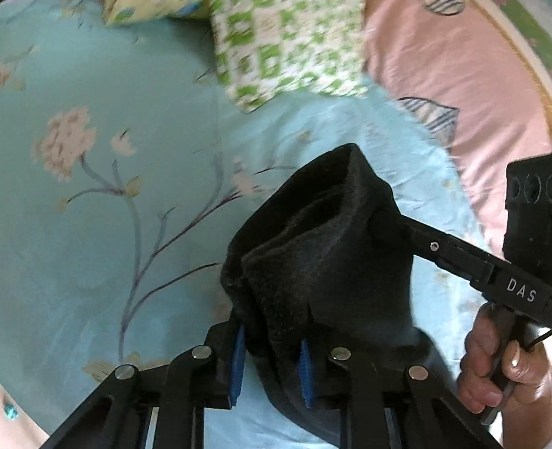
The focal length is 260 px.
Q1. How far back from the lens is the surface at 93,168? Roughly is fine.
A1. Roughly 16 cm.

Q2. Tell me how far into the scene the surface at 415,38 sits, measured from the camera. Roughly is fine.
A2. 40 cm.

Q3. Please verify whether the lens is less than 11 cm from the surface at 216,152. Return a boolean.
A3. false

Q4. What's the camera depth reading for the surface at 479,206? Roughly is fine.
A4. 55 cm from the camera.

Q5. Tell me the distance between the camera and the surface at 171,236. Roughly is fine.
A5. 18 cm.

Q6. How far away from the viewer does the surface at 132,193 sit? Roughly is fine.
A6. Maybe 17 cm.

